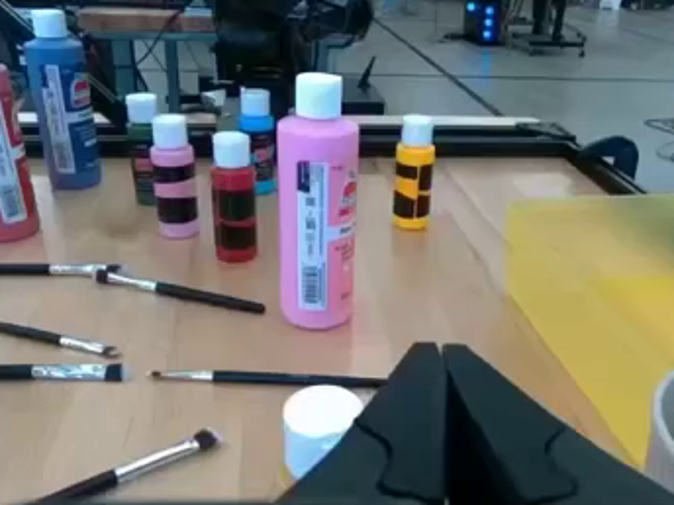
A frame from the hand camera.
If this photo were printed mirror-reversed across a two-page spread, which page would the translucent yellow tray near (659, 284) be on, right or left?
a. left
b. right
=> a
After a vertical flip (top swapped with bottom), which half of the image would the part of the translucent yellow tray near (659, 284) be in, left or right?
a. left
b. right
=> b
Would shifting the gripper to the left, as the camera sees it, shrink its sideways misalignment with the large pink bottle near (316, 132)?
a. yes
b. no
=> a
